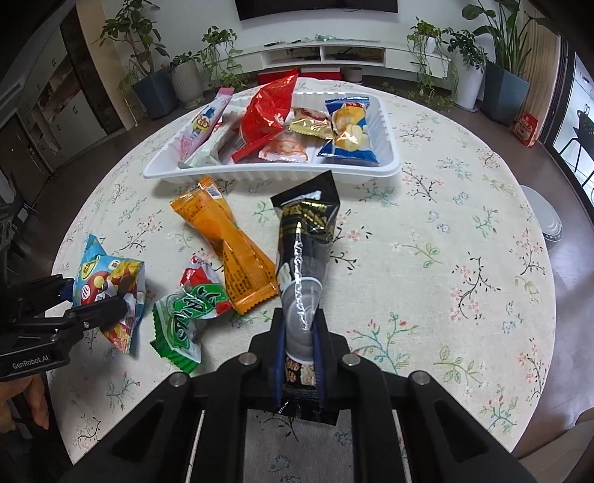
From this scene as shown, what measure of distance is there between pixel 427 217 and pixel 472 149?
16.9 cm

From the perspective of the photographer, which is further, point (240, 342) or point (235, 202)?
point (235, 202)

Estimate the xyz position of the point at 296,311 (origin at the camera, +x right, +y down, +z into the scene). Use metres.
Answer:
(0.000, 0.034, 0.108)

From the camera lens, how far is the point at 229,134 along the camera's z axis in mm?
237

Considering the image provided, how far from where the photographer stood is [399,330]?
126 millimetres

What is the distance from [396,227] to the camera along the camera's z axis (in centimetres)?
17.0

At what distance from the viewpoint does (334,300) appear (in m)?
0.14

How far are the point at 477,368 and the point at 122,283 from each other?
26.2 cm

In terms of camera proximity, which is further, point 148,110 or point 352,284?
point 148,110

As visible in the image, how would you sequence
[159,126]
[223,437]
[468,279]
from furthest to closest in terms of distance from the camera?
[159,126] → [468,279] → [223,437]

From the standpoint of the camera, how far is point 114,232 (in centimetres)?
21.6

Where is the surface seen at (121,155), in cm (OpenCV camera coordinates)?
(-164.6, -84.7, 159.5)

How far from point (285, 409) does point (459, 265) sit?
0.509ft

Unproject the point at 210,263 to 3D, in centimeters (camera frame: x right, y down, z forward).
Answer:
(-6.8, 1.7, 17.1)

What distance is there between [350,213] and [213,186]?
0.385 feet

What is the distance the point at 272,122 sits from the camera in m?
0.20

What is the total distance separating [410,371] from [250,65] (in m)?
2.15

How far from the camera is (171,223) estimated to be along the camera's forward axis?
0.675ft

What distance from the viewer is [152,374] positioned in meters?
0.13

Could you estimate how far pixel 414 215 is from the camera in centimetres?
17.5

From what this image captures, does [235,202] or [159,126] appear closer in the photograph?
[235,202]

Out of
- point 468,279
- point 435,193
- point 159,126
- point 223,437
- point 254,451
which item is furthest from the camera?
point 159,126

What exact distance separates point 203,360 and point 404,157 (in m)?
0.26
